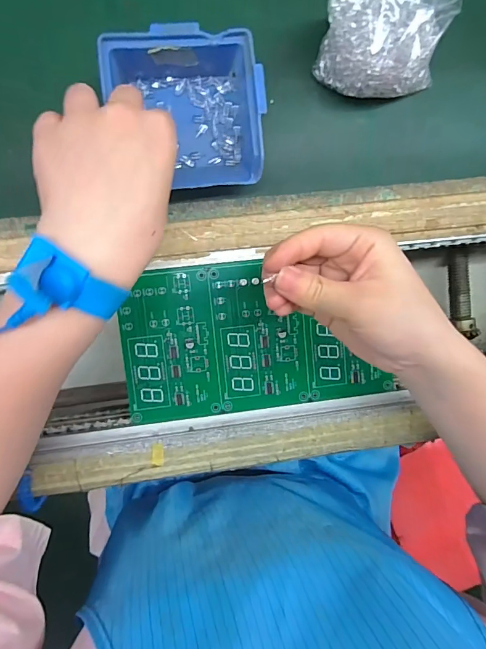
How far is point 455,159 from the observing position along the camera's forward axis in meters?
0.34

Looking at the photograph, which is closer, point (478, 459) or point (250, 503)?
point (478, 459)

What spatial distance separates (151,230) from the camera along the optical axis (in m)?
0.21

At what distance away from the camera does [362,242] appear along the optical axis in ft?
0.79

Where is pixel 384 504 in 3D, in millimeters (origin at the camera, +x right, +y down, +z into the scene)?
(166, 213, 479)

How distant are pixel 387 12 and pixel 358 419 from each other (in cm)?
29.8

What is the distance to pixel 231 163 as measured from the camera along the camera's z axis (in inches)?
12.21

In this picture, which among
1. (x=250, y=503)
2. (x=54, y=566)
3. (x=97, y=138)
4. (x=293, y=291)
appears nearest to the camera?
(x=97, y=138)

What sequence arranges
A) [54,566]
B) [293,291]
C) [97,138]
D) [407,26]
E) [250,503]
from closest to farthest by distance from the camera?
1. [97,138]
2. [293,291]
3. [407,26]
4. [250,503]
5. [54,566]

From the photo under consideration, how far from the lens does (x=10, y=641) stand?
20.4cm

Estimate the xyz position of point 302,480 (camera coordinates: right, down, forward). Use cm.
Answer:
(5.7, 15.2, 39.2)

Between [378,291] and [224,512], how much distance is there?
0.685ft

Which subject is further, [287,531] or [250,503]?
[250,503]

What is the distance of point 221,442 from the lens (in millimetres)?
333

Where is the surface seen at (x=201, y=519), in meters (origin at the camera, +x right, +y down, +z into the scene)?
(-0.033, 0.150, 0.306)

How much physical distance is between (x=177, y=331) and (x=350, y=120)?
0.732 feet

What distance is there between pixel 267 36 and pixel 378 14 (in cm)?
8.1

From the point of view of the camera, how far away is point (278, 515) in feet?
0.98

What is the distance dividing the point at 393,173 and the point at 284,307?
170 millimetres

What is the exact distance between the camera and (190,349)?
1.085ft

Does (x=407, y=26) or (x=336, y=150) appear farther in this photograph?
(x=336, y=150)

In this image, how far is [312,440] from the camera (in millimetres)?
343

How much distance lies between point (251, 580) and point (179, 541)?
0.199ft
